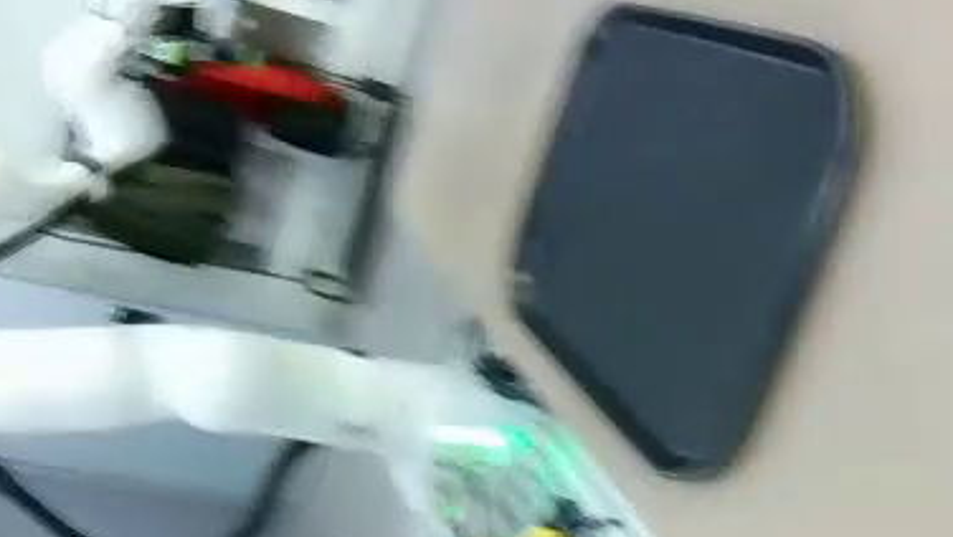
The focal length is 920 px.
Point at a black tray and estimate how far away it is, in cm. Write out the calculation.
Location: (703, 153)
Edges: (613, 419), (746, 31)
Apparent size = √((746 - 613)² + (419 - 31)²) = 410 px
True size ≈ 26.2 cm
Distance from the camera = focal length · true size / apparent size = 920 · 26.2 / 410 = 58.8 cm
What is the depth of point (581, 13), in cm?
74.1
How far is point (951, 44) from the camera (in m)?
0.39
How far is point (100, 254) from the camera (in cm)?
401.4
